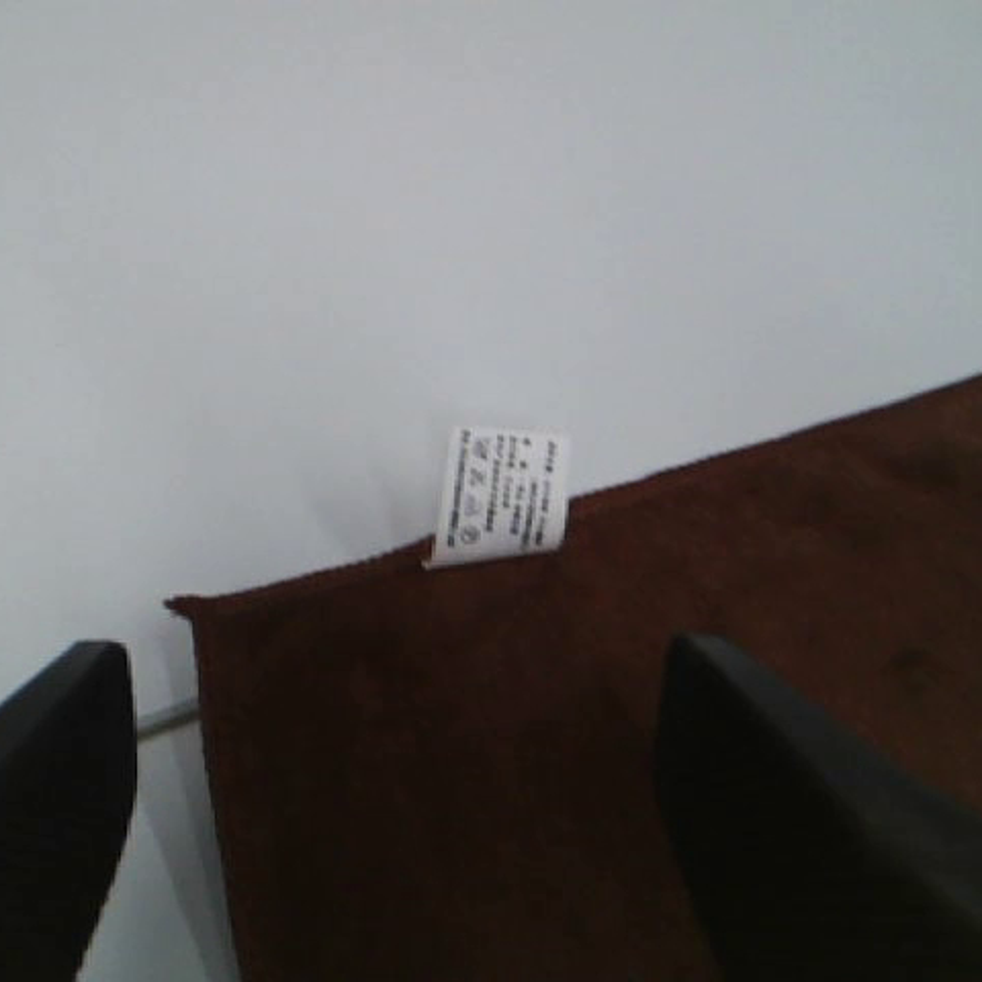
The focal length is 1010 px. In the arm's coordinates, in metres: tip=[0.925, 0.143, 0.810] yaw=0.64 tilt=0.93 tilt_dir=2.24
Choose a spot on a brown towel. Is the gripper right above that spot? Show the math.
Brown towel: pixel (428, 741)
Spot straight below the gripper: (401, 857)
Error right in the image ≈ 0.005 m
Error up in the image ≈ 0.022 m
Image right, in the arm's axes = (cos(yaw), sin(yaw)) = (cos(0.64), sin(0.64)) = (0.802, 0.597)
Image up, in the arm's axes = (-sin(yaw), cos(yaw)) = (-0.597, 0.802)
Move = error right * image right + error up * image up = 0.005 * (0.802, 0.597) + 0.022 * (-0.597, 0.802) = (-0.009, 0.021) m
Goal = tip + move = (0.925, 0.143) + (-0.009, 0.021) = (0.916, 0.164) m
Distance to move = sqrt((-0.009)^2 + 0.021^2) = 0.023 m
Lined up (within 0.02 m)? 0.023 >= 0.02, so no
